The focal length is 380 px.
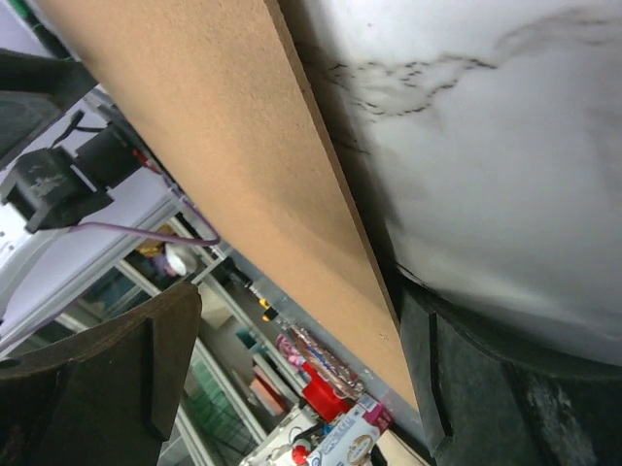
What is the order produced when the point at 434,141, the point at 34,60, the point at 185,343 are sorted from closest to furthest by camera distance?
the point at 434,141, the point at 185,343, the point at 34,60

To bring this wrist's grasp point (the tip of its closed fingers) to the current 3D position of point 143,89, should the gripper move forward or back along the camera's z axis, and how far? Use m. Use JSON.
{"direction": "forward", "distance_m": 0.049}

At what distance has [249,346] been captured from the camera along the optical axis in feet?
7.357

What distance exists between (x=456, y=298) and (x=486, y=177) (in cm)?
5.2

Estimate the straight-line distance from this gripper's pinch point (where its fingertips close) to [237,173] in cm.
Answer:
5.7

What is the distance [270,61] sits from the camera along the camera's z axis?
7.9 cm

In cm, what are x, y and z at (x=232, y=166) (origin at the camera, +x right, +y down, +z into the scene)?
(-3.5, -3.0, 16.5)

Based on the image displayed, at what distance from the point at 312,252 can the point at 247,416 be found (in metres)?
2.048

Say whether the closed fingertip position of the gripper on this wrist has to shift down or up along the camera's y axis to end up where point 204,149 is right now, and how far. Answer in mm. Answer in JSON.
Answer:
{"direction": "up", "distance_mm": 61}

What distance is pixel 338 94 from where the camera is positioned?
0.075m

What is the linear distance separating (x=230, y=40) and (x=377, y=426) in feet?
1.766

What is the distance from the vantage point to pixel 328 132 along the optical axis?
0.086m

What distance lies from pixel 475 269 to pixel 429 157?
1.25 inches

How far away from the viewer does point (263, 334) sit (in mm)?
2267

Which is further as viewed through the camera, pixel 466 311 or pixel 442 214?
pixel 466 311

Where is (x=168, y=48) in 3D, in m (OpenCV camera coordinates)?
(-0.048, -0.062, 0.125)

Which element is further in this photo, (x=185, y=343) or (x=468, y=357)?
(x=185, y=343)

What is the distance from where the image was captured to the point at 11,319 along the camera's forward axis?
0.728 m

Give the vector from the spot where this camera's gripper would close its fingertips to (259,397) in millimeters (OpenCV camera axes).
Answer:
(-284, 860, 1906)

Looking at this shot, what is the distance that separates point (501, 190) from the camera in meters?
0.062

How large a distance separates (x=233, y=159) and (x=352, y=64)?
98 millimetres

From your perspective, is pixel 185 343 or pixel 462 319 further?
pixel 185 343

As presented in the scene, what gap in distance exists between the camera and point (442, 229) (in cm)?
8.3

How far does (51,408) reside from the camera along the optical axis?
0.062 meters

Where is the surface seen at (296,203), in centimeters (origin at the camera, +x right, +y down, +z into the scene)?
(-0.6, -1.1, 13.2)

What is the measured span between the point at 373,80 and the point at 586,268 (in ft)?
0.152

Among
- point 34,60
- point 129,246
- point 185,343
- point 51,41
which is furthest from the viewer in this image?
point 129,246
